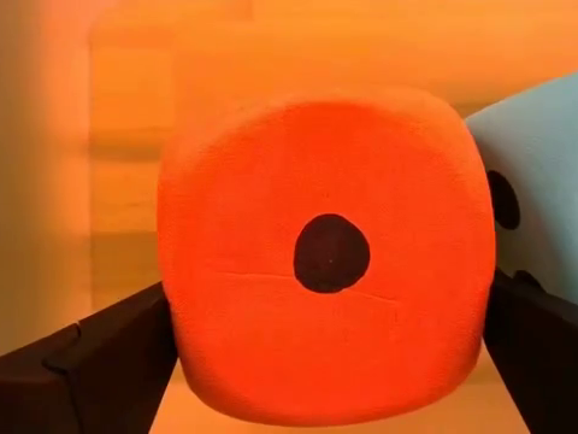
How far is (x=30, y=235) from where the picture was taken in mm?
169

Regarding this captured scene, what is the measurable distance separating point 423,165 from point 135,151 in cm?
12.8

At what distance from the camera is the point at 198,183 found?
83 mm

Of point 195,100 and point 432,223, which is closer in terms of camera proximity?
point 432,223

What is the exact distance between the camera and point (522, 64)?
162 millimetres

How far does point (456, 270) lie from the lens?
8.4cm

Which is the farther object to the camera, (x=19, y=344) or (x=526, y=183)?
(x=19, y=344)

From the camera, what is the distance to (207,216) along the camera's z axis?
84 millimetres

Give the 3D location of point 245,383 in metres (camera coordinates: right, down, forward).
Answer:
(-0.010, 0.037, 0.086)

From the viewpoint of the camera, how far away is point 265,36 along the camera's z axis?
16.5 cm

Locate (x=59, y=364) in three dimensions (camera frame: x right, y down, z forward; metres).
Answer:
(-0.036, 0.023, 0.061)

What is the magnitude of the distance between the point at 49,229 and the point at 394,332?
153 mm

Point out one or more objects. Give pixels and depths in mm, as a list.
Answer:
- orange die [322,252]: 84 mm

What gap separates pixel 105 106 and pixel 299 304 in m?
0.13

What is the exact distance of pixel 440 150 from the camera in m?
0.08

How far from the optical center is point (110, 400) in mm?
71

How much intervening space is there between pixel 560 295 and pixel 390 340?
4.2 centimetres
